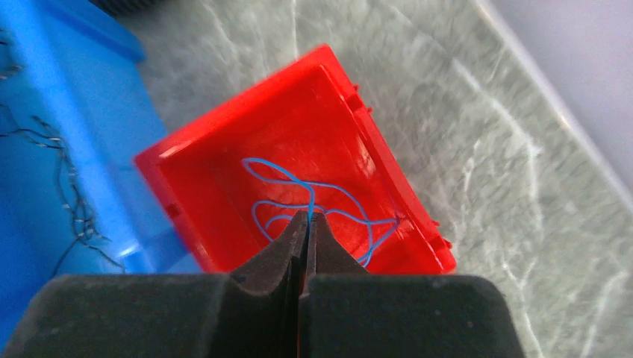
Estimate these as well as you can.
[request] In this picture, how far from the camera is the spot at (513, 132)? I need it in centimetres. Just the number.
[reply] 25
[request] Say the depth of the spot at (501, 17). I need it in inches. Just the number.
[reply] 10
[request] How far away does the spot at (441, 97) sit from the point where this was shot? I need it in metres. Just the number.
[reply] 0.25
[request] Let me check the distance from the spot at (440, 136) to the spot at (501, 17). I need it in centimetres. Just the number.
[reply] 10
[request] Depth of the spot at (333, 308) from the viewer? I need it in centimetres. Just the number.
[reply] 3
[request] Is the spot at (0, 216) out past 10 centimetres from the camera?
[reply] yes
